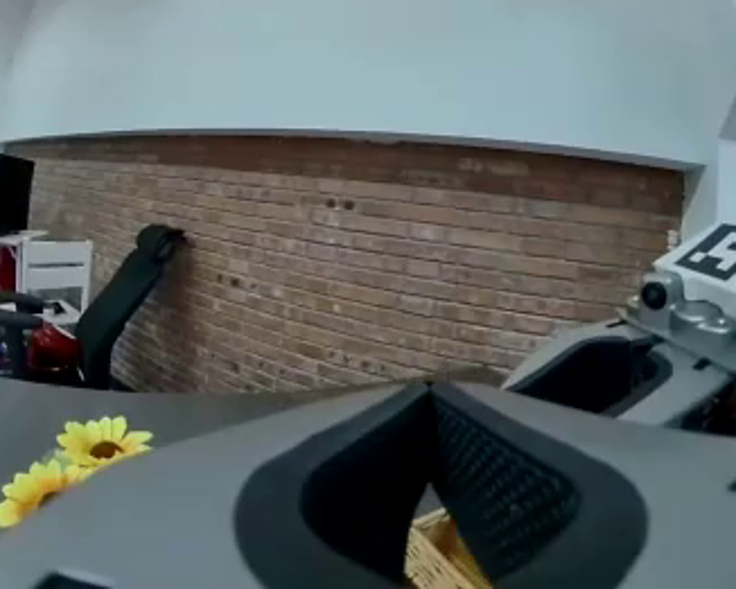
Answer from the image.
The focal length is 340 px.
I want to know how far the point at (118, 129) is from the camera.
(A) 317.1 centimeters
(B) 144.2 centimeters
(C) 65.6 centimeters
(B) 144.2 centimeters
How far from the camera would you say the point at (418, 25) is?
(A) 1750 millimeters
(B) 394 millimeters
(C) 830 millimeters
(C) 830 millimeters
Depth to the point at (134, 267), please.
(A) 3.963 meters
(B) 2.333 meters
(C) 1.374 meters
(C) 1.374 meters
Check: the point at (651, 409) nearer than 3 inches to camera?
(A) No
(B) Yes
(A) No
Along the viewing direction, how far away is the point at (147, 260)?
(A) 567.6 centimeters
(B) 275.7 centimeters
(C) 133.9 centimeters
(C) 133.9 centimeters
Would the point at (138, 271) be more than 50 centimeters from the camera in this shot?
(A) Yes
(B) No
(A) Yes
